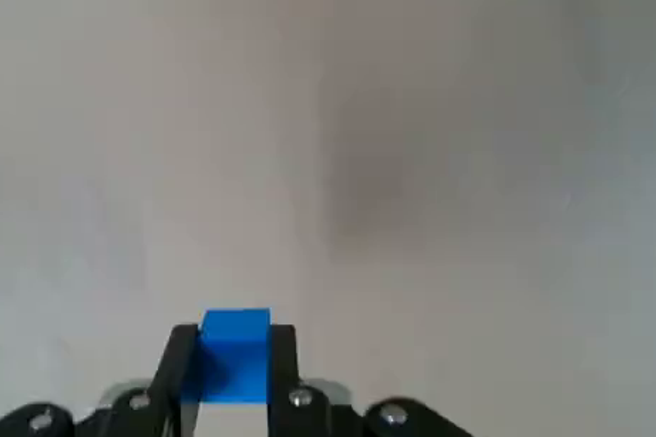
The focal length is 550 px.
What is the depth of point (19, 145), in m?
0.253
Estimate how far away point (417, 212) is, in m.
0.246
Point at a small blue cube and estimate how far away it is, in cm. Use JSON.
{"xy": [234, 333], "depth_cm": 14.0}
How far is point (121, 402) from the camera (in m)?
0.107
